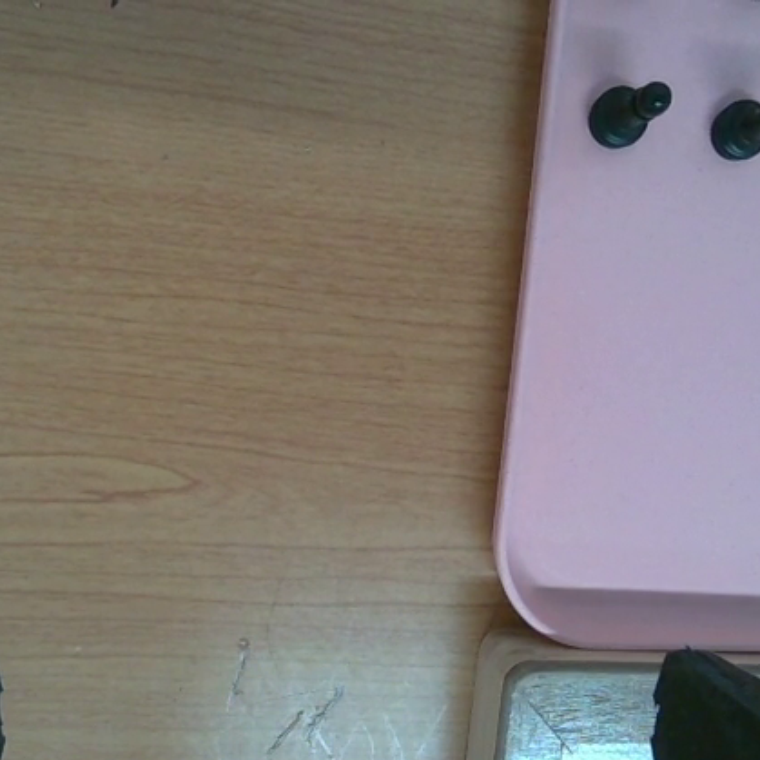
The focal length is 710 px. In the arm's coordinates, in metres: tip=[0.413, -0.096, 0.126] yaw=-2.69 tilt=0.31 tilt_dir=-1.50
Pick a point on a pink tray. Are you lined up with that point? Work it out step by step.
Pink tray: at (706, 472)
Spot straight below the gripper: (282, 504)
Error right in the picture ≈ 0.129 m
Error up in the picture ≈ 0.006 m
Picture right, in the arm's axes = (cos(yaw), sin(yaw)) = (cos(-2.69), sin(-2.69)) = (-0.900, -0.436)
Picture up, in the arm's axes = (-sin(yaw), cos(yaw)) = (0.436, -0.900)
Move = error right × picture right + error up × picture up = 0.129 × (-0.900, -0.436) + 0.006 × (0.436, -0.900) = (-0.113, -0.062) m
Goal = tip + move = (0.413, -0.096) + (-0.113, -0.062) = (0.300, -0.158) m
Length of the move = √((-0.113)² + (-0.062)²) = 0.129 m
Lined up (within 0.02 m)? 0.129 ≥ 0.02, so no
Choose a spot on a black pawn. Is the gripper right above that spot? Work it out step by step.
Black pawn: at (623, 113)
Spot straight below the gripper: (282, 504)
Error right in the picture ≈ 0.090 m
Error up in the picture ≈ 0.106 m
Picture right, in the arm's axes = (cos(yaw), sin(yaw)) = (cos(-2.69), sin(-2.69)) = (-0.900, -0.436)
Picture up, in the arm's axes = (-sin(yaw), cos(yaw)) = (0.436, -0.900)
Move = error right × picture right + error up × picture up = 0.090 × (-0.900, -0.436) + 0.106 × (0.436, -0.900) = (-0.035, -0.135) m
Goal = tip + move = (0.413, -0.096) + (-0.035, -0.135) = (0.378, -0.231) m
Length of the move = √((-0.035)² + (-0.135)²) = 0.139 m
Lined up (within 0.02 m)? 0.139 ≥ 0.02, so no
